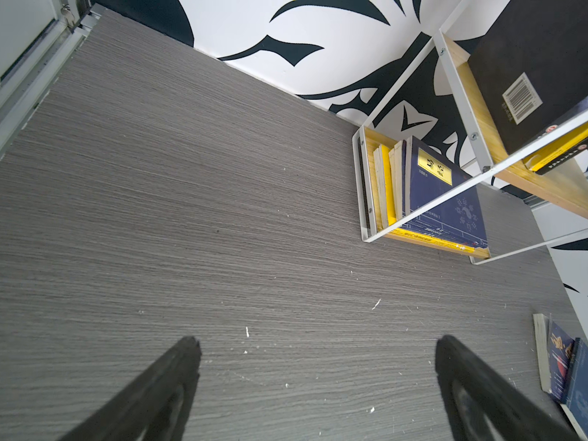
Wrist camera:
Input: which one closer to camera, the surface at x=46, y=313 or the surface at x=380, y=327? Answer in JSON.
Output: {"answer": "surface at x=46, y=313"}
Input: how far between the surface at x=336, y=284 and the surface at x=46, y=313
[inches] Answer in JSON.
Output: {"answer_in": 11.3}
Input: Figure out whether the surface at x=458, y=281 or the surface at x=336, y=284 is nearer the camera. Answer in JSON.
Output: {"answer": "surface at x=336, y=284"}
Input: For the surface at x=274, y=76 and the surface at x=143, y=171, which is farther from the camera? Answer in JSON.
Output: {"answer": "surface at x=274, y=76"}
Input: Tell me the distance between the camera and the surface at x=548, y=272. [inches] Answer in JSON.
Output: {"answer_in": 24.1}
Input: If you stretched a string from the surface at x=458, y=281 straight to the surface at x=274, y=76, how long would it be? [inches] Answer in JSON.
Output: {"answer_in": 19.8}
Input: Could you work out the distance between the surface at x=548, y=272 and the surface at x=380, y=327? [inches] Answer in JSON.
Output: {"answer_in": 24.8}
